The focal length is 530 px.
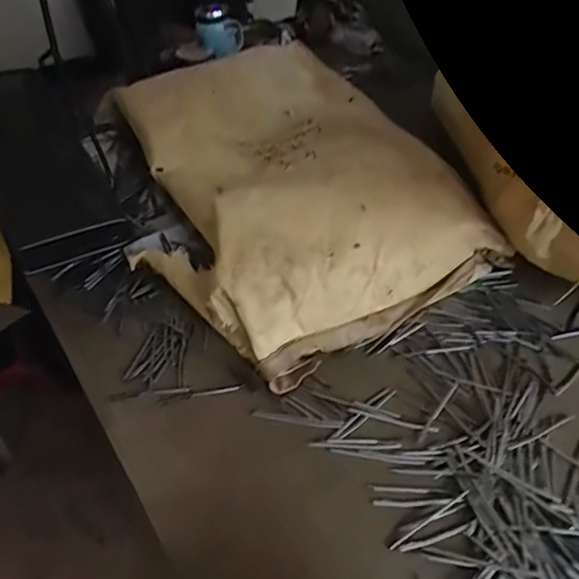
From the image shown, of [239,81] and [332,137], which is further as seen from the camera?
[239,81]

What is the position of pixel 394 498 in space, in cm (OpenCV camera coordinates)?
(11.1, 22.0, 55.6)

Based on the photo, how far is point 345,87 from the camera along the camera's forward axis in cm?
103.2

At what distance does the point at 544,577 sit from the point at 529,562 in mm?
17

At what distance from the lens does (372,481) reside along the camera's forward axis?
22.36 inches

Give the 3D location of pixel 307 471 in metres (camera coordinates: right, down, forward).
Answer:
(0.019, 0.198, 0.576)

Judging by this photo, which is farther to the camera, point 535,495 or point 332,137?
point 332,137

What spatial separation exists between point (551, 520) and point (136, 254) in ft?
1.98

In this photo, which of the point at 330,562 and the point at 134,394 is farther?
the point at 134,394

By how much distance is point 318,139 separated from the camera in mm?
867

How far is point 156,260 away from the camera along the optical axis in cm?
75.5

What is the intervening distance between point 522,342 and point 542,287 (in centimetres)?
10.9

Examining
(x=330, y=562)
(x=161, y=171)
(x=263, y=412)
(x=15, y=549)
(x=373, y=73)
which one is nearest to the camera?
(x=330, y=562)

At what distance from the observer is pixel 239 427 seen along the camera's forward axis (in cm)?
61.0

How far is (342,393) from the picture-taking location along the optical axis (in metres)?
0.66

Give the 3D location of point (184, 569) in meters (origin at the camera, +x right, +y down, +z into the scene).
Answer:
(-0.108, 0.289, 0.547)

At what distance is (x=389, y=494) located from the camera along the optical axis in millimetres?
559

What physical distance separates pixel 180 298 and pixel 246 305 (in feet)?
0.49

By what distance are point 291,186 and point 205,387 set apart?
0.30 metres

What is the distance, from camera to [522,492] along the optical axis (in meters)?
0.56

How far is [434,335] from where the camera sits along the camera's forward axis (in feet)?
2.36

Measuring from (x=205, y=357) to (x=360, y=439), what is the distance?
0.716 feet

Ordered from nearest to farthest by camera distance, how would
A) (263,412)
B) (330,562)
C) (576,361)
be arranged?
(330,562) < (263,412) < (576,361)
